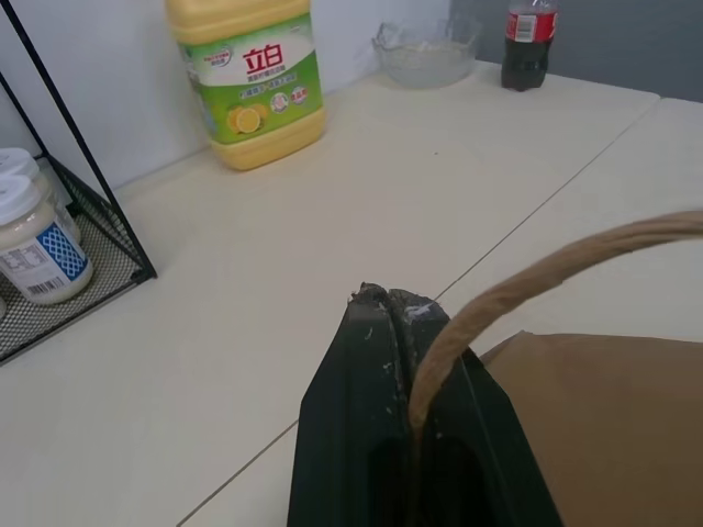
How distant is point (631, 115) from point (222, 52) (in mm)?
468

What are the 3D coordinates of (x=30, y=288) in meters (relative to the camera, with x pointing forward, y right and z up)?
(0.347, -0.261, -0.019)

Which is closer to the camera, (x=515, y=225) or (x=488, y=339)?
(x=488, y=339)

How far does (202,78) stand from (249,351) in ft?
0.925

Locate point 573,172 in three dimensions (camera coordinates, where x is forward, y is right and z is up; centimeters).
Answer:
(43.1, 22.4, 9.3)

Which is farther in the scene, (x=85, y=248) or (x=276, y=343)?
(x=85, y=248)

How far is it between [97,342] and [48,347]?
39 millimetres

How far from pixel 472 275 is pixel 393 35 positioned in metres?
0.493

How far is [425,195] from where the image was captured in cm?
43.0

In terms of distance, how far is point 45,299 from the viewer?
0.358 metres

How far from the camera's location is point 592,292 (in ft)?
1.033

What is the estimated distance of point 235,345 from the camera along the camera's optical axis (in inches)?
12.51

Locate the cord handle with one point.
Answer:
(528, 275)

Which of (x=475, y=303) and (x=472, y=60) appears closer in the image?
(x=475, y=303)

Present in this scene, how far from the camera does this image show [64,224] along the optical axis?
0.365m

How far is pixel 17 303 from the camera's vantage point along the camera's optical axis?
1.232 feet

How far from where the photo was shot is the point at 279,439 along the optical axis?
0.857 feet

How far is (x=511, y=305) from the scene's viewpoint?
62mm
